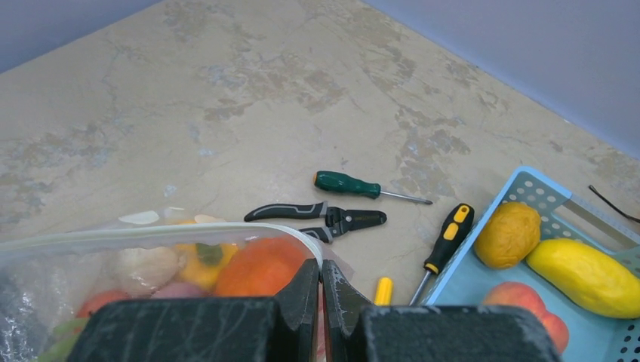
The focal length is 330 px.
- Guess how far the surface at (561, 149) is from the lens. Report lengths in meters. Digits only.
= 0.513
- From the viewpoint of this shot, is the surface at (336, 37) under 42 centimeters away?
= nope
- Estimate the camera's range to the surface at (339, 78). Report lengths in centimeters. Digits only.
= 54.6
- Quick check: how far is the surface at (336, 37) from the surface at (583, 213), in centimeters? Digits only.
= 46.8
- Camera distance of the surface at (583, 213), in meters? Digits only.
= 0.367
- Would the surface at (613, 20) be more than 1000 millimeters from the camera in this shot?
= nope
